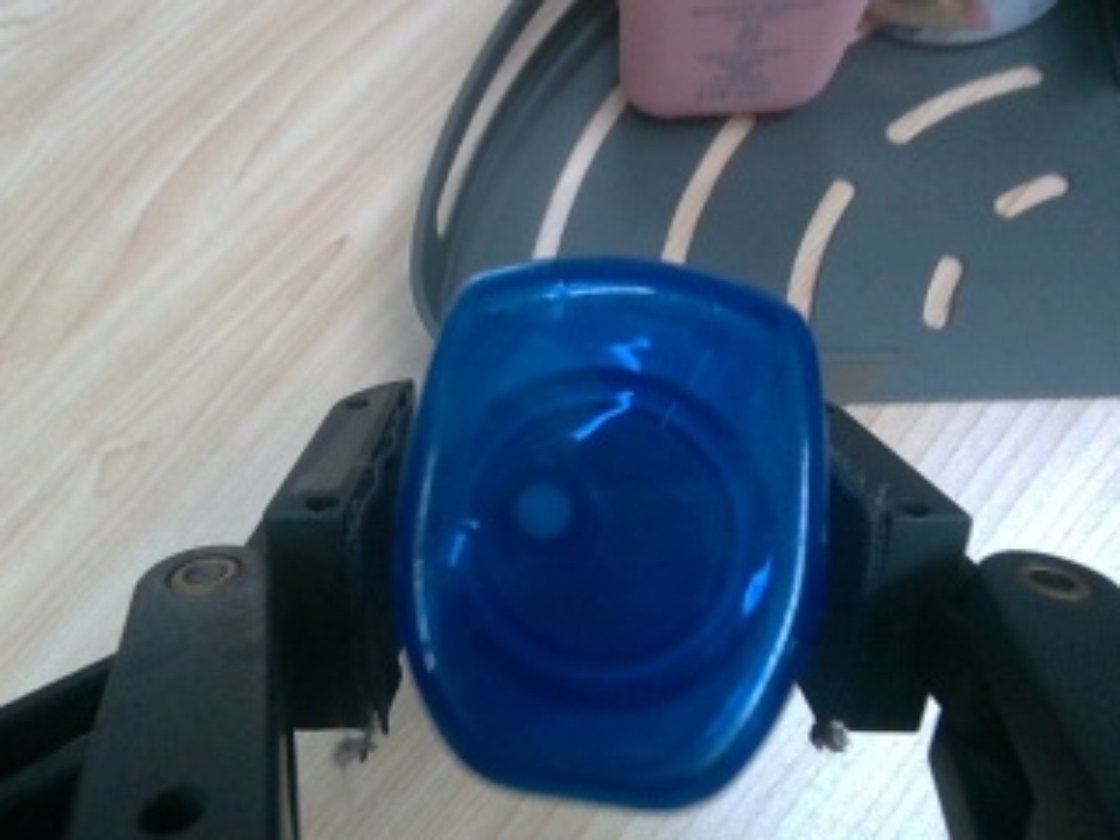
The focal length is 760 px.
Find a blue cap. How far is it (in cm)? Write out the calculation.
Pixel: (610, 558)
Edges: (580, 795), (646, 263)
Span in the image = sqrt((646 - 580)^2 + (795 - 263)^2) = 536 px
True span: about 5.9 cm
Depth = focal length * true span / span in the image = 760 * 5.9 / 536 = 8.4 cm
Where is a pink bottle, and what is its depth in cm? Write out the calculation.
Pixel: (719, 57)
Edges: (621, 57), (838, 57)
Span in the image = 838 - 621 = 217 px
True span: about 6.3 cm
Depth = focal length * true span / span in the image = 760 * 6.3 / 217 = 22.1 cm
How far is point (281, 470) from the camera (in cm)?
23.2
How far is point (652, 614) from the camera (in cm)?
8.1
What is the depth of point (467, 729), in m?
0.080
